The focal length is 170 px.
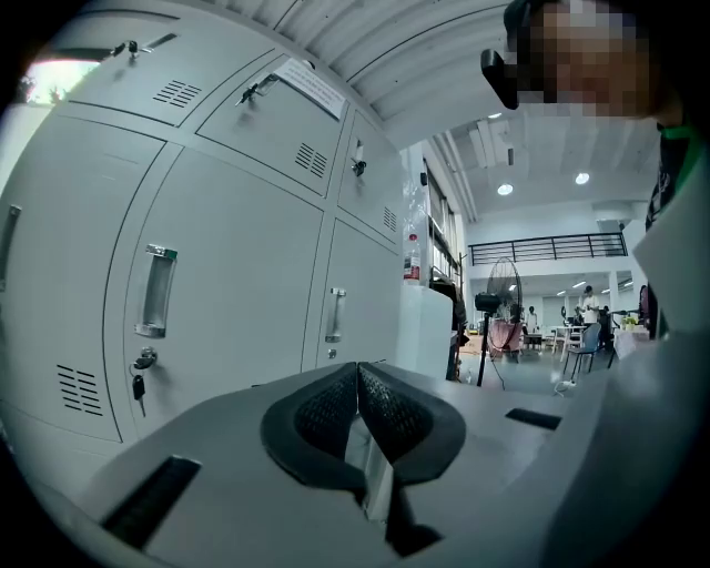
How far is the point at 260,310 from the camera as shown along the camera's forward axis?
22.7 centimetres

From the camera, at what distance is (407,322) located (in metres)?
0.526

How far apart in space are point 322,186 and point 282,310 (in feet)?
0.837

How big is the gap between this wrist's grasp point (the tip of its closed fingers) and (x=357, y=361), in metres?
0.294

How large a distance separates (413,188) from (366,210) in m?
0.665

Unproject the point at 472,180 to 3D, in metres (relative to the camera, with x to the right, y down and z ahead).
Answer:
(3.517, -3.092, 3.964)

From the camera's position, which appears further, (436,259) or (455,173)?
(455,173)

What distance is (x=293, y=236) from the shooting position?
0.270 meters

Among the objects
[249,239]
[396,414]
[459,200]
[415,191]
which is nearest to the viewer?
[396,414]

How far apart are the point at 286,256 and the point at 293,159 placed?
19.3cm

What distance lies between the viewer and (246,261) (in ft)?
0.707

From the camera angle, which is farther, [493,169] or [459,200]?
[459,200]

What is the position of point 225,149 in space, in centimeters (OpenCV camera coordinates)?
(-19.9, -20.7, 17.9)

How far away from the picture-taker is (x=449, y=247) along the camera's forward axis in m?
3.989

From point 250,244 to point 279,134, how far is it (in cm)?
22.7

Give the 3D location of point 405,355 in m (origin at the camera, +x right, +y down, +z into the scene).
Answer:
(0.166, 0.237, 0.510)

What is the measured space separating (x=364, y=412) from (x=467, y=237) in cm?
716.1

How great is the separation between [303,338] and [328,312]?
71mm

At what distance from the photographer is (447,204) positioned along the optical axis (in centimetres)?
475.3

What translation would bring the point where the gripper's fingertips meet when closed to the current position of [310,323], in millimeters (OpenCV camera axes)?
(-87, 18, 179)

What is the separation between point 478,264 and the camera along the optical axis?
17.222 feet

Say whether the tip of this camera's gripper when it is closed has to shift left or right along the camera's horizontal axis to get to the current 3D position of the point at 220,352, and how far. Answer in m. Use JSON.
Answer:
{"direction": "left", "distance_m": 0.189}

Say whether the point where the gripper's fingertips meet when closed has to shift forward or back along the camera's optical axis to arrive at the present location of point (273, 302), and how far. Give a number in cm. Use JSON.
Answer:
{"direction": "forward", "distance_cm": 13.3}

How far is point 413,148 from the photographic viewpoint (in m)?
2.063

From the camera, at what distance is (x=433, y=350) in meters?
0.607

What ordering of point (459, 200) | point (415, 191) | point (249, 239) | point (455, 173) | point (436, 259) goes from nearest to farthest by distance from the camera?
1. point (249, 239)
2. point (415, 191)
3. point (436, 259)
4. point (455, 173)
5. point (459, 200)

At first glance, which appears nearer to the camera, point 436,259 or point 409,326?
point 409,326
